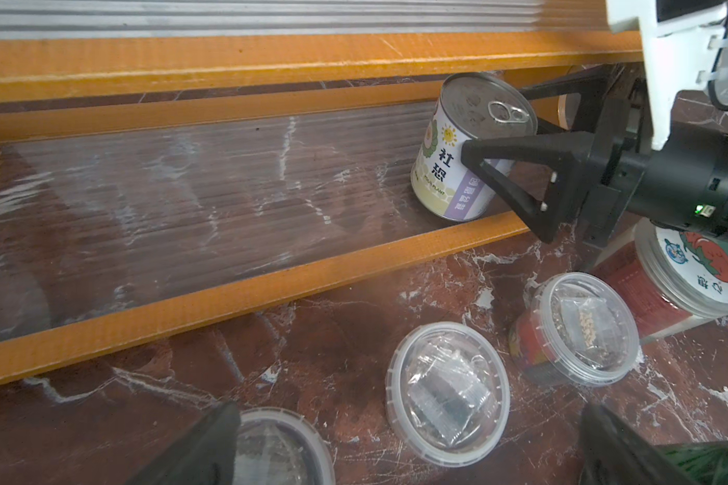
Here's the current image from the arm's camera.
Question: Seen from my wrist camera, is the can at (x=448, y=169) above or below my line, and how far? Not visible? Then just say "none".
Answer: 0.003 metres up

